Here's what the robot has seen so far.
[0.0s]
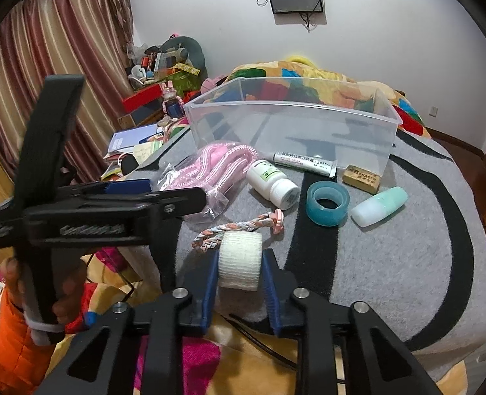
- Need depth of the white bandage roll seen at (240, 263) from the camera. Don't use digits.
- eleven centimetres
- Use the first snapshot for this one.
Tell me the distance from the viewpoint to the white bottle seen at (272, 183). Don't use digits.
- seventeen centimetres
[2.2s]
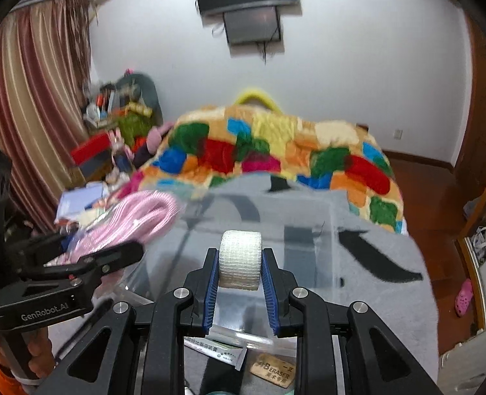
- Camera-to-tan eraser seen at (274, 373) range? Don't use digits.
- twelve centimetres
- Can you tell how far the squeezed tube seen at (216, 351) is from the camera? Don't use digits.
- fifteen centimetres
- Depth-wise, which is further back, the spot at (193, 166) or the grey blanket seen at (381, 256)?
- the spot at (193, 166)
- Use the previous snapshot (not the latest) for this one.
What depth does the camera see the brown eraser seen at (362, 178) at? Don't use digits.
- eighteen centimetres
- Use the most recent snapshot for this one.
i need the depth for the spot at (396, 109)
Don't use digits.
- one hundred twenty-four centimetres
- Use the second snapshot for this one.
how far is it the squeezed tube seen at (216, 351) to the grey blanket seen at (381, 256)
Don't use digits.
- twenty-four centimetres
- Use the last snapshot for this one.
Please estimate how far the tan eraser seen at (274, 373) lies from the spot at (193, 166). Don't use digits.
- sixty-four centimetres
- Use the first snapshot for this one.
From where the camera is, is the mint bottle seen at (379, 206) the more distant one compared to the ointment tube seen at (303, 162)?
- no
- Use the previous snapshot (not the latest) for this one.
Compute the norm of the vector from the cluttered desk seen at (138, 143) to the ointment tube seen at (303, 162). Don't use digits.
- eighty-four centimetres
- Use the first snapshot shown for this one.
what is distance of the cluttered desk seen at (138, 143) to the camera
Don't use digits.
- eighty-one centimetres
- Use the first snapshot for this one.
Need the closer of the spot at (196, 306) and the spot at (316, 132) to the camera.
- the spot at (196, 306)
